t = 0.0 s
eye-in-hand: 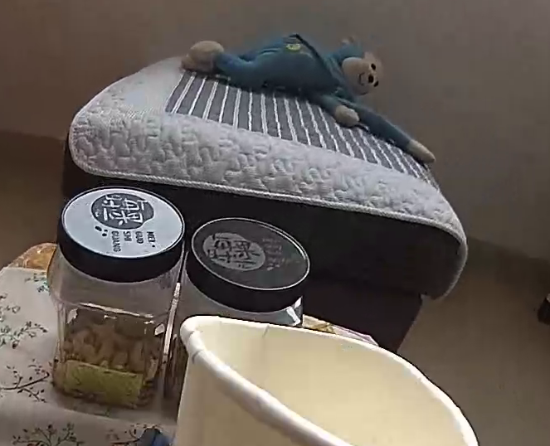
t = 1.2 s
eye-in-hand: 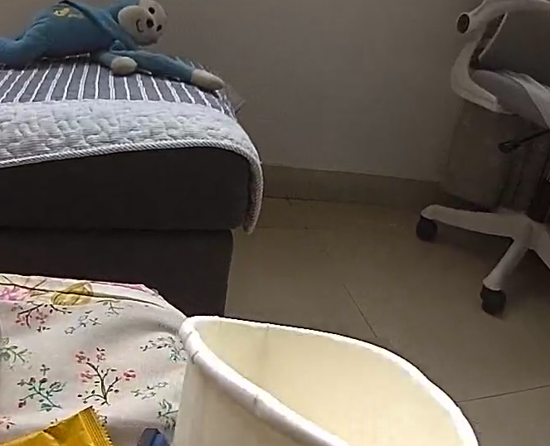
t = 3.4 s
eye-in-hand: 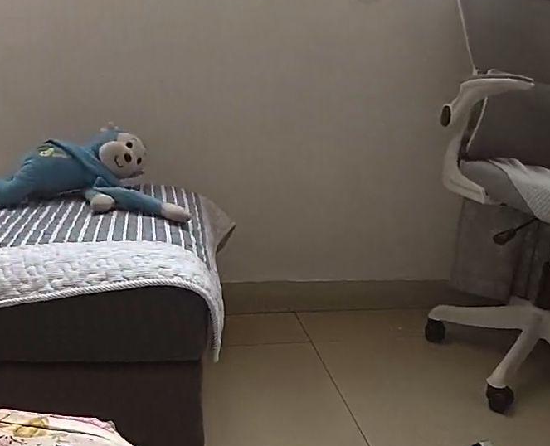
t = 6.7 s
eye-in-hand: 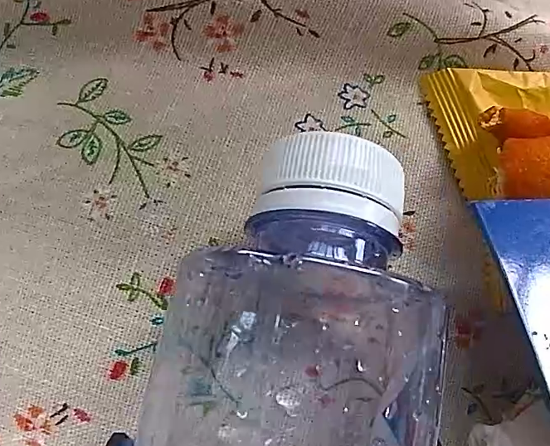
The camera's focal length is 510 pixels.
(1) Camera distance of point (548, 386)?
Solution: 0.085 meters
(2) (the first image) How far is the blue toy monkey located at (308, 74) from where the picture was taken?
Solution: 0.910 meters
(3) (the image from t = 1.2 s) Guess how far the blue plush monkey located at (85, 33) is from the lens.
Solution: 0.790 meters
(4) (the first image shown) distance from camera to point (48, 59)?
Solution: 1.144 meters
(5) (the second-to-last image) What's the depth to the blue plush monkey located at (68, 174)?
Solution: 0.887 meters
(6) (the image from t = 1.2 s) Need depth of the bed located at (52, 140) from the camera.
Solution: 0.541 meters
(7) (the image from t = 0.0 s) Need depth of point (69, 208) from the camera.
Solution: 0.350 meters
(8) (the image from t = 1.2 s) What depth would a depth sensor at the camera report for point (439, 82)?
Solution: 1.351 meters
